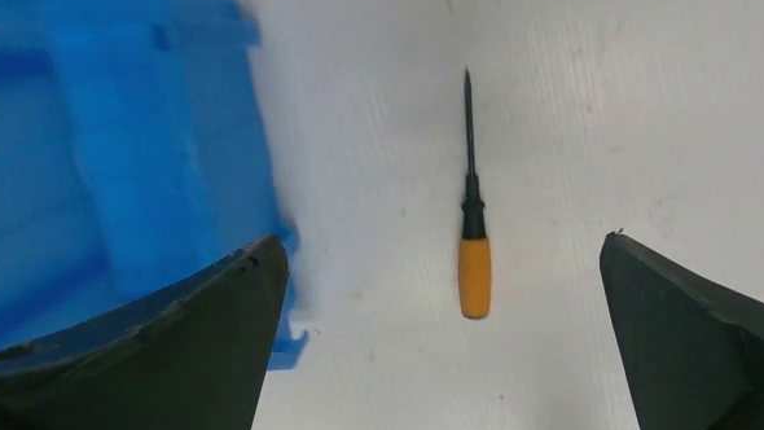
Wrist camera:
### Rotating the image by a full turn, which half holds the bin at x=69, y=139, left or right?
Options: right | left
left

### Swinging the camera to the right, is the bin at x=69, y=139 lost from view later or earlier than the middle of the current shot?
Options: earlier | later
earlier

